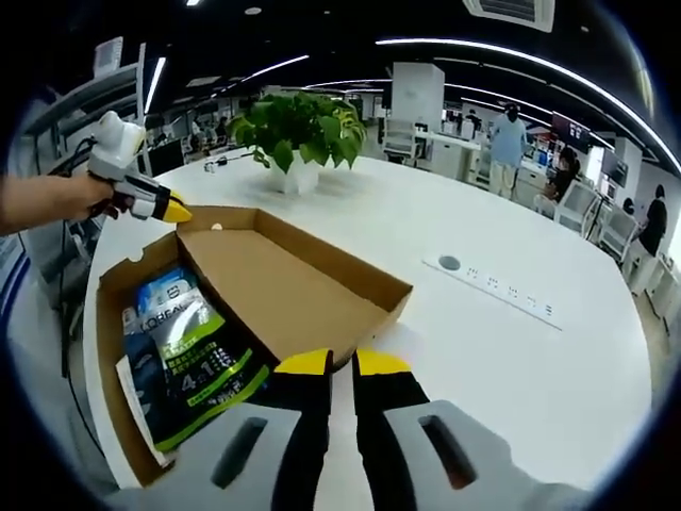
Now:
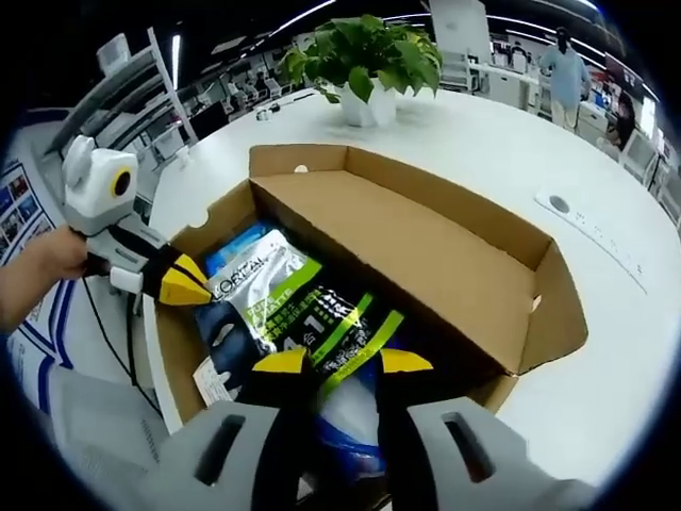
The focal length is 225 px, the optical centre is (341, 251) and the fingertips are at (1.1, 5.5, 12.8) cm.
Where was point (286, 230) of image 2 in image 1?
[199, 280]
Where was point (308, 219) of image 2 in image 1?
[208, 278]
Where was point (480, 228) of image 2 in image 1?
[348, 281]
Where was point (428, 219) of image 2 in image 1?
[305, 274]
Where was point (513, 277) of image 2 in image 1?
[360, 318]
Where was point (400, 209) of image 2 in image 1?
[285, 266]
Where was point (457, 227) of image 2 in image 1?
[329, 280]
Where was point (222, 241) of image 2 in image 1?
[151, 277]
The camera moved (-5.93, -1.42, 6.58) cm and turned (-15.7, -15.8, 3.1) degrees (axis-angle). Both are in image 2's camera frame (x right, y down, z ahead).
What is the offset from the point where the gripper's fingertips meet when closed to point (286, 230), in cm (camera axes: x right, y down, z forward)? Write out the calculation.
Same point in image 1: (199, 280)
Lens distortion: too large to triangulate
Depth ~ 22.1 cm
Right of the camera = (x - centre x) * depth / focal length = (286 - 341) * 22.1 / 225 = -5.4 cm
Down from the camera = (y - centre y) * depth / focal length = (230 - 251) * 22.1 / 225 = -2.1 cm
Offset = (right, down, depth) - fingertips = (-5.4, -2.1, 22.1) - (1.1, 5.5, 12.8) = (-6.5, -7.6, 9.3) cm
Between the fingers? no
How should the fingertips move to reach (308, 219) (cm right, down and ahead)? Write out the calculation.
Same point in image 1: (208, 278)
Lens distortion: too large to triangulate
Depth ~ 15.9 cm
Right of the camera = (x - centre x) * depth / focal length = (308 - 341) * 15.9 / 225 = -2.3 cm
Down from the camera = (y - centre y) * depth / focal length = (219 - 251) * 15.9 / 225 = -2.3 cm
Offset = (right, down, depth) - fingertips = (-2.3, -2.3, 15.9) - (1.1, 5.5, 12.8) = (-3.4, -7.8, 3.1) cm
Between the fingers? no
